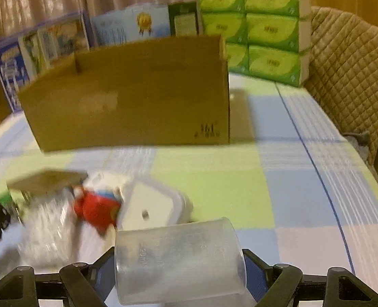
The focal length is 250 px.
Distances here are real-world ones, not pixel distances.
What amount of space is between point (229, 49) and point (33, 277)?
636 millimetres

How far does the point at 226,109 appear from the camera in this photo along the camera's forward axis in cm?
33.6

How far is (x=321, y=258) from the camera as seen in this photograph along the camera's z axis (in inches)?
7.89

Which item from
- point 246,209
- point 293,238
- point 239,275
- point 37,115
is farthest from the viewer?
point 37,115

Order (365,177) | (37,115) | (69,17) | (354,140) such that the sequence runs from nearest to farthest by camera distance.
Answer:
(365,177), (37,115), (69,17), (354,140)

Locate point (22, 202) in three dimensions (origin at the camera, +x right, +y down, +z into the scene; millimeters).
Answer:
(-237, 61, 300)

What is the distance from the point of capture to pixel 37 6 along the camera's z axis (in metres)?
1.292

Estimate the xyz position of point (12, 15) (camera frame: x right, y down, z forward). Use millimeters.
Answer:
(-1220, -1057, 1298)

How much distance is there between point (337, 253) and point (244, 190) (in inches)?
5.09

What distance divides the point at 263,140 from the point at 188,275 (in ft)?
0.971

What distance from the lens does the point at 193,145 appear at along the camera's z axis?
37.5 cm

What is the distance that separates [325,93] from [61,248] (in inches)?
30.94

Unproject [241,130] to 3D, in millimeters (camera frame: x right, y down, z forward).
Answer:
(84, -39, 403)

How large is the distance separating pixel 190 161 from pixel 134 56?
11.47 inches

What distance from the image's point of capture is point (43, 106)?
1.154ft

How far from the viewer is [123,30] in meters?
0.584

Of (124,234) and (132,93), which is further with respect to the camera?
(132,93)

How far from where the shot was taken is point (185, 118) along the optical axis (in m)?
0.348

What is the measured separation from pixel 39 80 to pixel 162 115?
252 millimetres

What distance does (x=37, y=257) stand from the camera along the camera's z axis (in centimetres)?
20.6

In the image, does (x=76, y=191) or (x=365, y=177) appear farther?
(x=365, y=177)

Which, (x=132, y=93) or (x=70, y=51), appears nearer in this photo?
(x=132, y=93)

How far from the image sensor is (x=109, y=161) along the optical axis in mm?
365
